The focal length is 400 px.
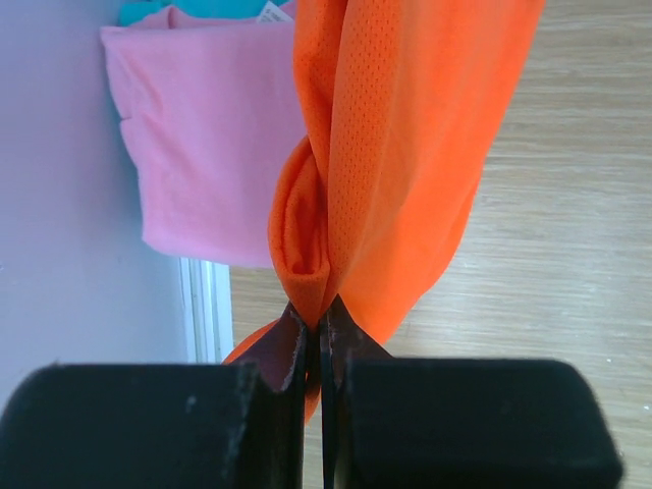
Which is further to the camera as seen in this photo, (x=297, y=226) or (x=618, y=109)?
(x=618, y=109)

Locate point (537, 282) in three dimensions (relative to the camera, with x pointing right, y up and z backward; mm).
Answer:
(187, -32, -354)

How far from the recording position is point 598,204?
1.079 feet

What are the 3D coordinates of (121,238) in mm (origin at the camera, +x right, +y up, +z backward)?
(-181, 7, -351)

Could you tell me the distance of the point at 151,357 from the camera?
40.6 centimetres

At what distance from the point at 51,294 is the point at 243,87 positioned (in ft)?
0.654

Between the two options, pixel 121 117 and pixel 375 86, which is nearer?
pixel 375 86

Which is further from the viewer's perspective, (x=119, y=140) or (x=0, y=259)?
(x=119, y=140)

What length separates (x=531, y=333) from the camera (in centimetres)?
36.7

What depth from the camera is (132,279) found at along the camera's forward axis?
0.369m

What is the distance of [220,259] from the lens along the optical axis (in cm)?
32.8

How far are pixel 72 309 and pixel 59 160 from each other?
0.362ft

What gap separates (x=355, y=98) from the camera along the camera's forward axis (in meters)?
0.108

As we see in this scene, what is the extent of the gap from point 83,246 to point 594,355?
0.448 metres

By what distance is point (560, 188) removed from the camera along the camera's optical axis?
331 mm

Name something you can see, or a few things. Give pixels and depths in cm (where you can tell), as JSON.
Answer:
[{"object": "teal t-shirt", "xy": [204, 9]}, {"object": "orange t-shirt", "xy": [398, 153]}, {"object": "flat pink t-shirt", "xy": [209, 153], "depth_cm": 30.1}]

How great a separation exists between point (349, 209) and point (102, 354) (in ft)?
1.019

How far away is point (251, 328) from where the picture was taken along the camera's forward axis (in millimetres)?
416
